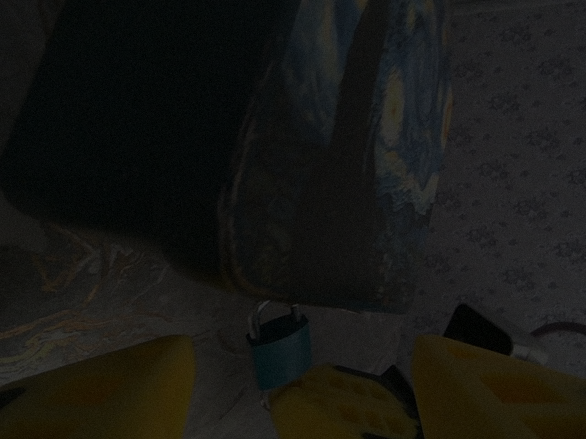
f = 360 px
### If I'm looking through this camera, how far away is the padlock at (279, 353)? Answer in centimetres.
13.6 centimetres

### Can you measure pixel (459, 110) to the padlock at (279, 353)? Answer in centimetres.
63.8 centimetres

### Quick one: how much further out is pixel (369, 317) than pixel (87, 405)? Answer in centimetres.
35.4 centimetres

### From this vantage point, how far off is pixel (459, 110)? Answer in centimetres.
64.3 centimetres

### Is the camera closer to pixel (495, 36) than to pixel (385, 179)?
no

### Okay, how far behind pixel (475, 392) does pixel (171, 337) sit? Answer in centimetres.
2.4 centimetres

